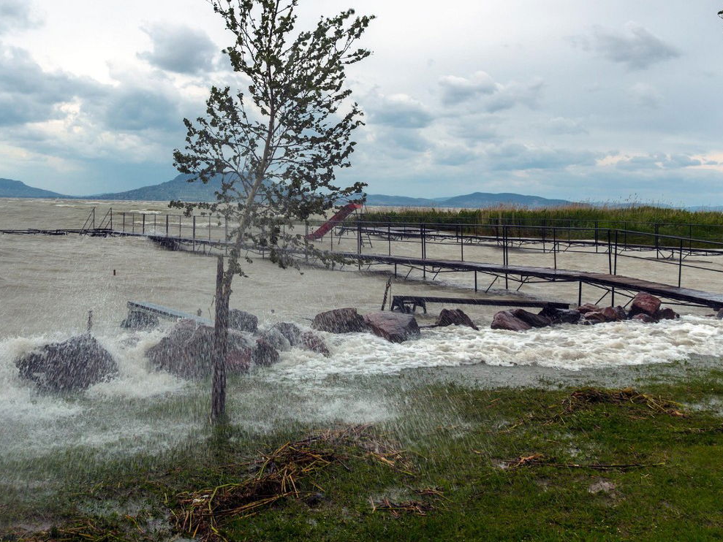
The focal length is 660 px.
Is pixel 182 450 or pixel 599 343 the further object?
pixel 599 343

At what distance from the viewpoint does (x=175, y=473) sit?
502cm

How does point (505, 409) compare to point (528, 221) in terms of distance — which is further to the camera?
point (528, 221)

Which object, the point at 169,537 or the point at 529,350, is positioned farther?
the point at 529,350

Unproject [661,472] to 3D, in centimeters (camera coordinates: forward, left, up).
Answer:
(521, -210, -144)

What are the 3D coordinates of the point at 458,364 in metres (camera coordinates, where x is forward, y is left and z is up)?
(9.46, -1.28, -1.27)

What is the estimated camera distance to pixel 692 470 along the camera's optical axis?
5245 millimetres

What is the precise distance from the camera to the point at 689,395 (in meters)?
7.62

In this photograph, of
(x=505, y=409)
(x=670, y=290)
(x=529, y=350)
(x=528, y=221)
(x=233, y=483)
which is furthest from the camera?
(x=528, y=221)

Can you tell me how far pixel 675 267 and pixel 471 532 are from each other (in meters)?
24.7

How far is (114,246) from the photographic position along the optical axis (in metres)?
33.5

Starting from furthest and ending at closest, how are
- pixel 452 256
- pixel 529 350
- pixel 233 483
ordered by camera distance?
1. pixel 452 256
2. pixel 529 350
3. pixel 233 483

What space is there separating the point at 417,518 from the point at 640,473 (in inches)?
71.2

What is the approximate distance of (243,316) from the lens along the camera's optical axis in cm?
1075

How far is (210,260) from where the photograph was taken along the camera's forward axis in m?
28.1

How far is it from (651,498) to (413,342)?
6279 mm

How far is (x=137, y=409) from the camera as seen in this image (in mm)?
6826

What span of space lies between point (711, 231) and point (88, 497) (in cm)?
3434

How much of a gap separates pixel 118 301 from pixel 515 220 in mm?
28826

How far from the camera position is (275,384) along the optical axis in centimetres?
806

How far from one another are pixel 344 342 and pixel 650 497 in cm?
618

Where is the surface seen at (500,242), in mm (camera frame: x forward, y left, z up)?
(35132, -6749, 1455)

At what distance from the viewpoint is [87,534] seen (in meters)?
3.92
